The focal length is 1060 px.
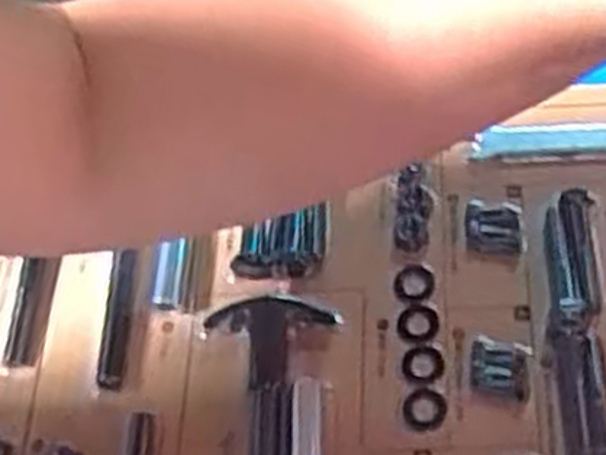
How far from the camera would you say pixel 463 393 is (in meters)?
0.474

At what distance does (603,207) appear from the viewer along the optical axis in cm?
51.0

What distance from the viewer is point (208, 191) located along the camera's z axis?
40.0 cm

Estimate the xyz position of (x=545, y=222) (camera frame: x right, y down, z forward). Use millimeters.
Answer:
(119, -2, 509)

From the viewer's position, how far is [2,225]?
402 mm

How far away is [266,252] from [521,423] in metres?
0.146

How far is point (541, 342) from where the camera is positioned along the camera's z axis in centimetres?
47.8

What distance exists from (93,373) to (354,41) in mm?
228

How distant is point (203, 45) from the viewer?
0.378 meters

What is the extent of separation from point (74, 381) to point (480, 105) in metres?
0.240

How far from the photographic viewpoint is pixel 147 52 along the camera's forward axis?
383 mm

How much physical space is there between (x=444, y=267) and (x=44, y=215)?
0.649 ft

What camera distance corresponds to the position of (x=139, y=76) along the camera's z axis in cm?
38.5

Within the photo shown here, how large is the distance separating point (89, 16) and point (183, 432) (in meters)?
0.191

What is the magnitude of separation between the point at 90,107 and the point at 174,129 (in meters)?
0.031

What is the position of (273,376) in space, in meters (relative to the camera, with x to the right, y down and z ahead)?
(-0.013, 0.066, 0.484)

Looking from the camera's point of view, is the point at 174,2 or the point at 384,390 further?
the point at 384,390

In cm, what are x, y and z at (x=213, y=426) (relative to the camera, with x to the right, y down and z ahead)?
(-3.9, 8.8, 48.3)

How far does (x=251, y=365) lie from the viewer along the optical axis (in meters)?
0.490

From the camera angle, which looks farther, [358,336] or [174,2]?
[358,336]
